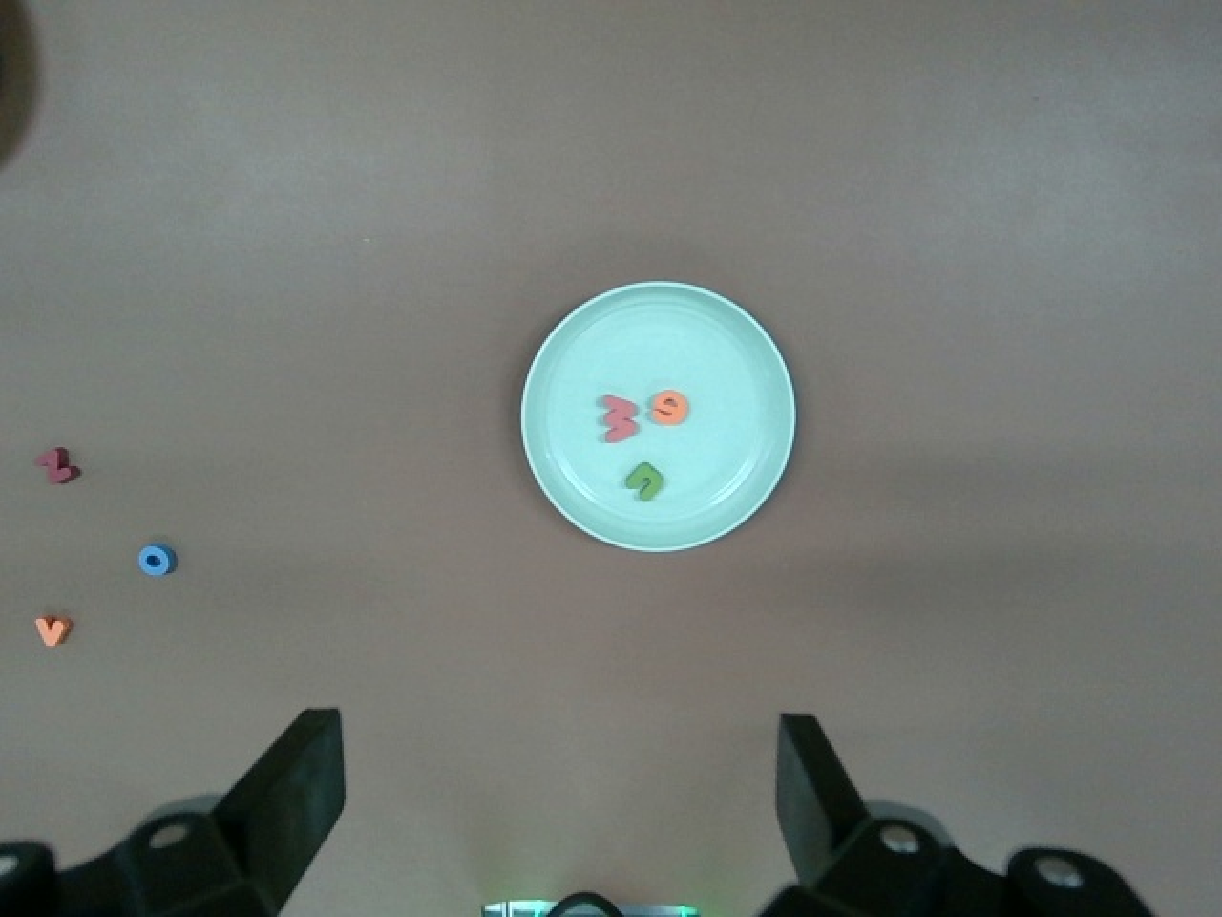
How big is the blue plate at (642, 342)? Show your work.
True size ~ 19.8 cm
Opposite edges: (562, 512), (754, 321)
Size in pixels = sqrt((754 - 562)**2 + (512 - 321)**2) = 271 px
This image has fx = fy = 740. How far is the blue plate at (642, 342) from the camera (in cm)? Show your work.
Distance from the camera = focal length * true size / size in pixels = 740 * 19.8 / 271 = 54.1 cm
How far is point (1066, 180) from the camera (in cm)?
51.7
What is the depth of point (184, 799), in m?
0.647
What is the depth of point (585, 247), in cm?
53.4
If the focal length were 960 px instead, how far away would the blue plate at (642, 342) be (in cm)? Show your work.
Distance from the camera = focal length * true size / size in pixels = 960 * 19.8 / 271 = 70.1 cm
